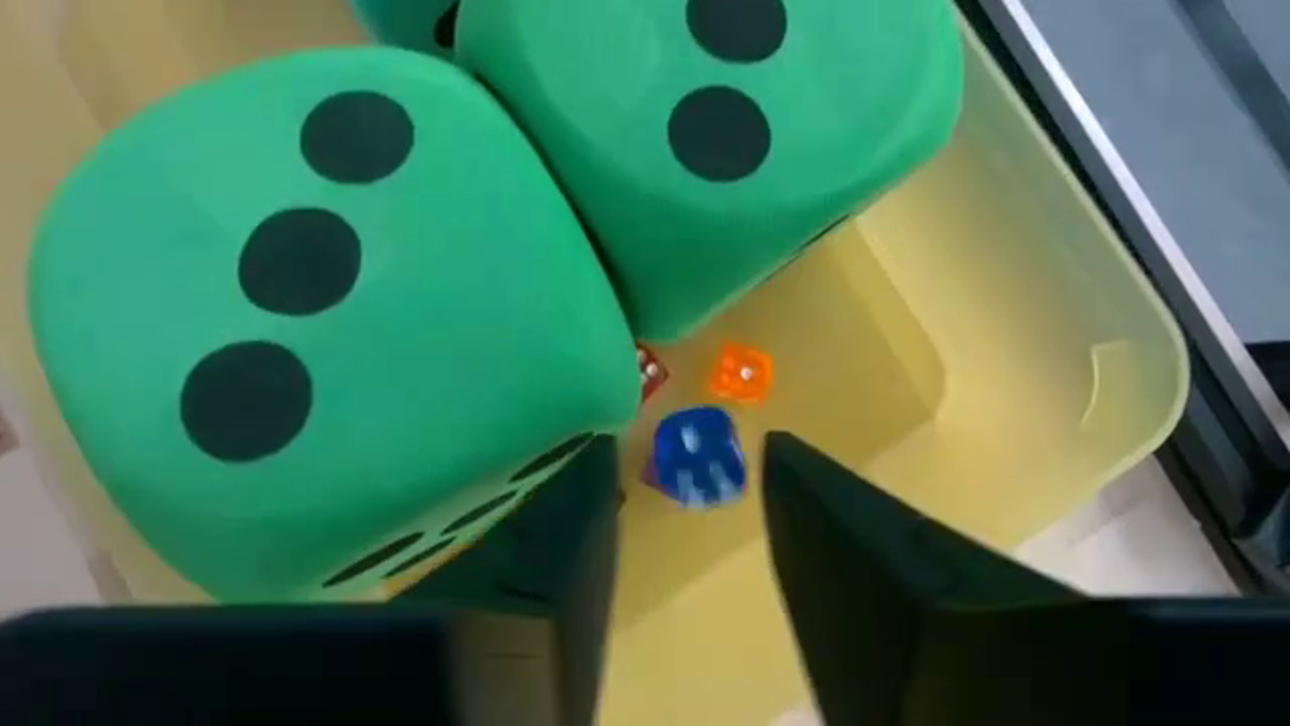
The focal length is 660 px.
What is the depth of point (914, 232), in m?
0.196
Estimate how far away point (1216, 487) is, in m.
0.185
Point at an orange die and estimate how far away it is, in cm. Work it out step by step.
Pixel: (740, 382)
Endpoints: (715, 367), (772, 381)
Apparent span = √((772 − 715)² + (381 − 367)²) = 59 px
Real span ≈ 1.7 cm
Depth = focal length × real span / apparent span = 660 × 1.7 / 59 = 19.0 cm
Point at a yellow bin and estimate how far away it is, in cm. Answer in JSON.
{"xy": [964, 329], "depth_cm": 19.4}
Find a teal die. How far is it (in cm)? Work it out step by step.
Pixel: (329, 323)
Endpoints: (77, 439), (562, 197)
Apparent span = √((562 − 77)² + (439 − 197)²) = 542 px
Real span ≈ 7.8 cm
Depth = focal length × real span / apparent span = 660 × 7.8 / 542 = 9.5 cm
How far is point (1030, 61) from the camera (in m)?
0.198
